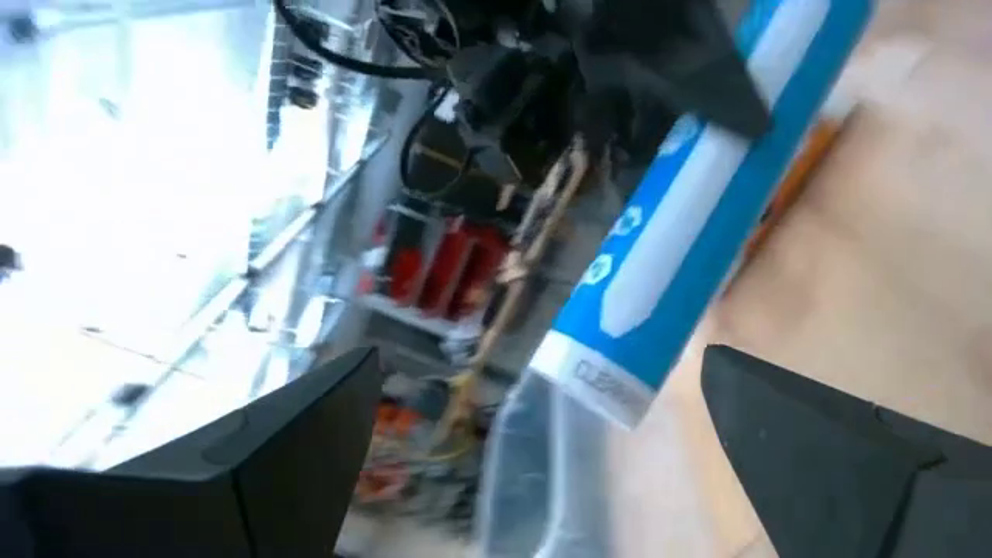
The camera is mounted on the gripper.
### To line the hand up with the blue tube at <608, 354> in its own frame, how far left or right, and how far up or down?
right by 0.025 m and down by 0.021 m

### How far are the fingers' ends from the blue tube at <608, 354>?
0.058 m

